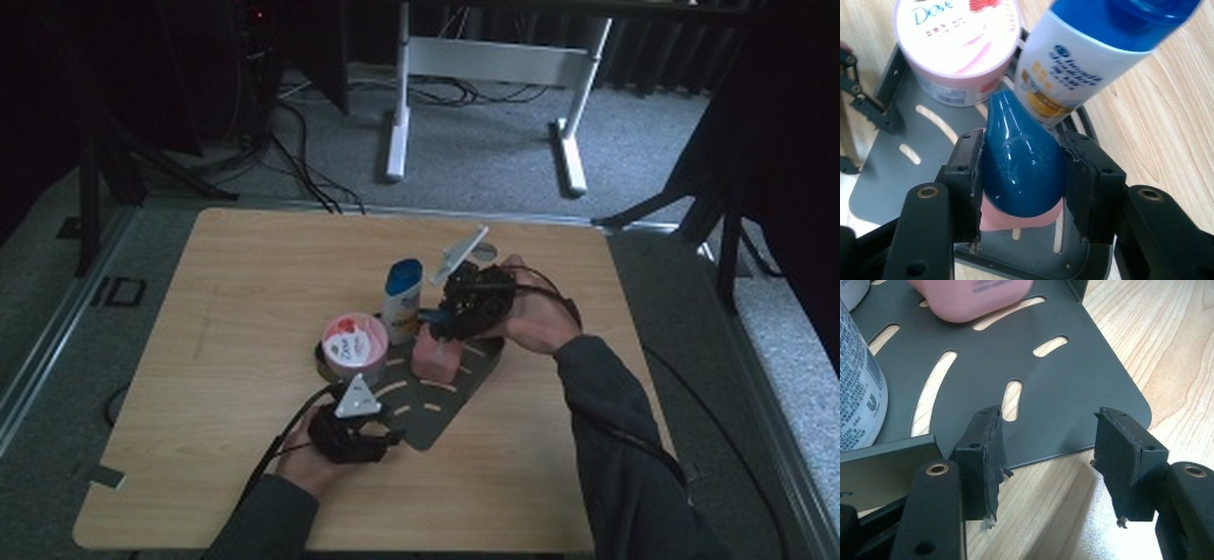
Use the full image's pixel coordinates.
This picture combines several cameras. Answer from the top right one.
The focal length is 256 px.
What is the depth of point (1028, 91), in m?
0.202
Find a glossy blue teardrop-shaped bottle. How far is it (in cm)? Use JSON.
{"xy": [1022, 170], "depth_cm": 9.3}
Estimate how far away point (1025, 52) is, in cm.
18.0
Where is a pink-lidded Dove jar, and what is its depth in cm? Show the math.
Location: (955, 35)
Edge pixels: (902, 53), (1013, 53)
Span in the image = 1013 - 902 = 111 px
True span ~ 8.1 cm
Depth = focal length * true span / span in the image = 256 * 8.1 / 111 = 18.7 cm
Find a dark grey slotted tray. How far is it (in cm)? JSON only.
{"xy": [881, 180], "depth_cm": 22.9}
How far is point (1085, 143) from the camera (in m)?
0.093
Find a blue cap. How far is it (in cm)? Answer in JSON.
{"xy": [1119, 21], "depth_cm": 10.4}
